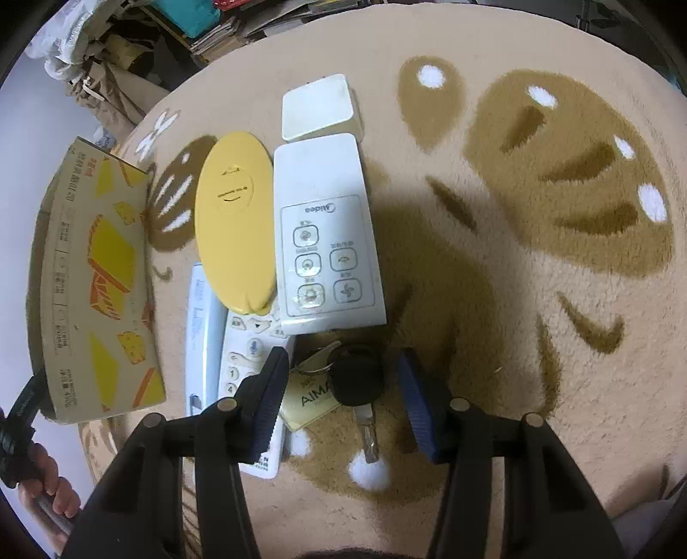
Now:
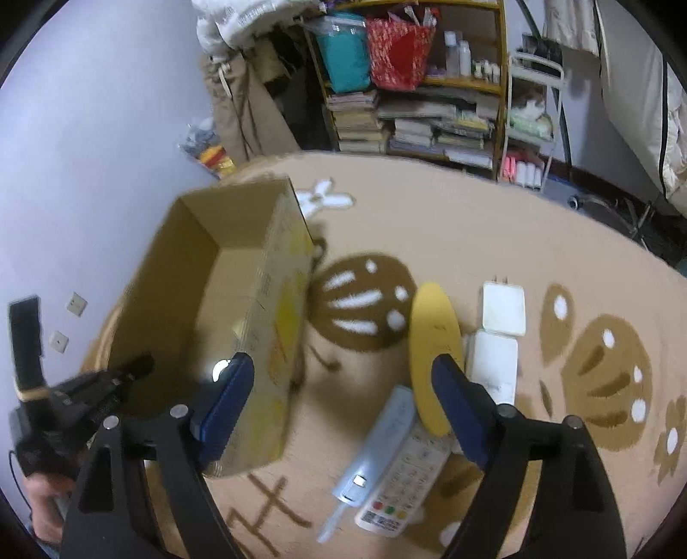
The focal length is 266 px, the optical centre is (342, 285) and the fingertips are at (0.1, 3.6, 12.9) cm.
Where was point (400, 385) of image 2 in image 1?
[196, 262]
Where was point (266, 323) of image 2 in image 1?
[73, 263]
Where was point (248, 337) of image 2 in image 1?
[50, 282]
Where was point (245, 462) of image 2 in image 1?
[96, 404]
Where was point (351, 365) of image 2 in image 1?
[178, 265]
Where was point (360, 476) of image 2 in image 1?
[195, 396]
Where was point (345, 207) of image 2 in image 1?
[171, 124]
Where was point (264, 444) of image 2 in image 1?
[125, 383]
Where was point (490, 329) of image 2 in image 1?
[294, 137]
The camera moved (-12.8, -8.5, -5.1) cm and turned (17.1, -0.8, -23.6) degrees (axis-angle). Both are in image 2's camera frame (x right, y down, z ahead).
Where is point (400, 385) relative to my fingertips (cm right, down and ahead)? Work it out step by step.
Same point in image 1: (196, 262)
Lens distortion: large, but it mostly cancels out here
With the camera's turn undone = (196, 262) rotated by (-17.1, 0.8, 23.6) degrees = (208, 284)
Parallax in x = 208 − 400 = -192 px
Pixels from centre = 208 − 342 = -134 px
Depth = (focal length × move right − pixels from centre × move ahead) ÷ parallax = (266 × (-12.8) − (-134) × (-5.1)) ÷ (-192) = (-3404.8 − 683.4) ÷ (-192) = -4088.2 ÷ (-192) = 21.3 cm
Right of the camera ≈ 5.0 cm
Down from the camera ≈ 8.5 cm
Offset = (right, down, depth) − fingertips = (5.0, 8.5, 21.3) − (0.1, 3.6, 12.9) = (4.9, 4.9, 8.4) cm
Between the fingers? no
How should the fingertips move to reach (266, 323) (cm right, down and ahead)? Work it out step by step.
Same point in image 1: (73, 263)
Lens distortion: too large to triangulate
Depth ≈ 18.4 cm
Right of the camera ≈ -5.4 cm
Down from the camera ≈ 2.7 cm
Offset = (right, down, depth) − fingertips = (-5.4, 2.7, 18.4) − (0.1, 3.6, 12.9) = (-5.5, -0.9, 5.5) cm
Between the fingers? no
